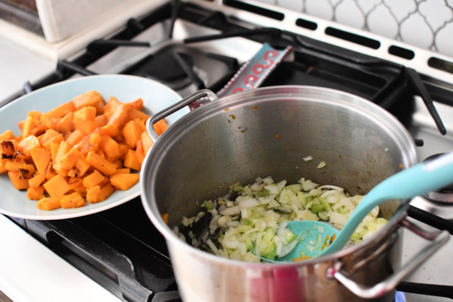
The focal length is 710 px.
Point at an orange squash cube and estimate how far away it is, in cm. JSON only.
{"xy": [100, 163], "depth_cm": 77.8}
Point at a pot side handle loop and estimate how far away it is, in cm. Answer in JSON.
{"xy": [175, 109], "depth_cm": 67.6}
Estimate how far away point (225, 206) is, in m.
0.743
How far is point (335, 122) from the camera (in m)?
0.690
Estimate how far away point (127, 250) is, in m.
0.725
